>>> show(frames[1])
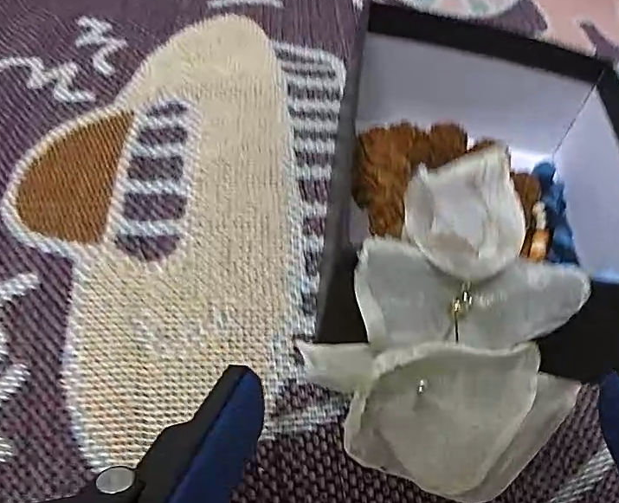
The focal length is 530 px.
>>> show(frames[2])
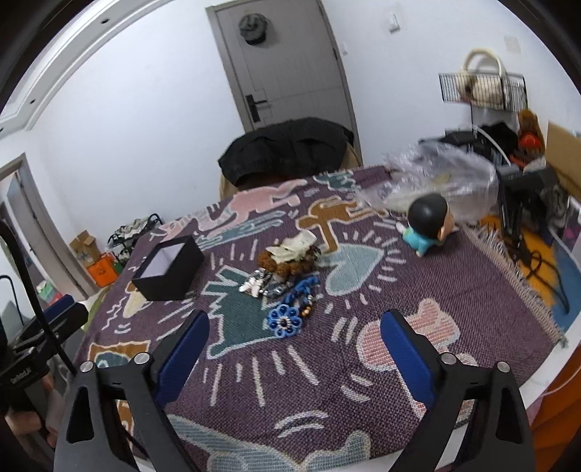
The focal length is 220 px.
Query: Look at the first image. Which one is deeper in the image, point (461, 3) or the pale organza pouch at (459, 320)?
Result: Point (461, 3).
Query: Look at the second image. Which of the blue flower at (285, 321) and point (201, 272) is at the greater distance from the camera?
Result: Point (201, 272).
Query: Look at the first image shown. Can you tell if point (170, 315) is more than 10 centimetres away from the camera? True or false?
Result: True.
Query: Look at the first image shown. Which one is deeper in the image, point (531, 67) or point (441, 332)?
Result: Point (531, 67).
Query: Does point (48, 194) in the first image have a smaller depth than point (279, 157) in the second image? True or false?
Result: True.
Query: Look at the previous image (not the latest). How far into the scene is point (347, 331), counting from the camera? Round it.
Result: 13 centimetres.
